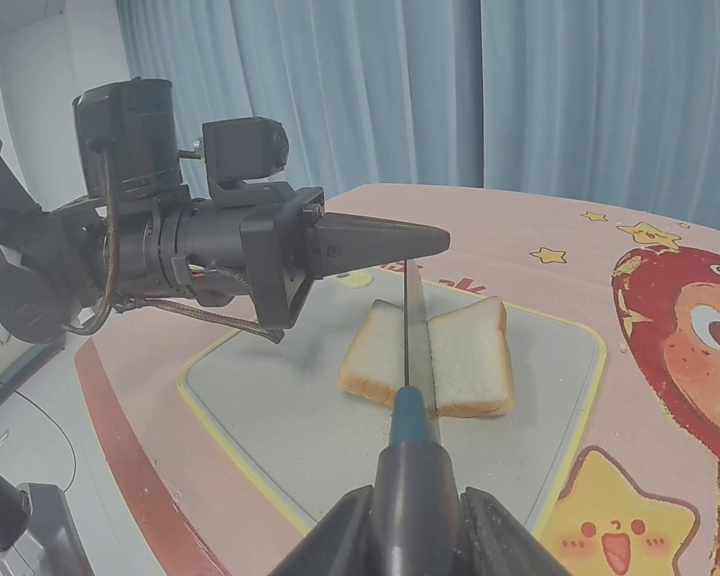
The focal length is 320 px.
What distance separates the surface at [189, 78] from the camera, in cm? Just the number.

175.4

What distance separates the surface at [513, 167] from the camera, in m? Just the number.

0.886

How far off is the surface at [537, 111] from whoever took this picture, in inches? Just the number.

30.4

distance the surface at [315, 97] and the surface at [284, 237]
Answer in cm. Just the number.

141.8

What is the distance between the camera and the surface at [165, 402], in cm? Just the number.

20.9

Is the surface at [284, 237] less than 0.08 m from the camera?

no

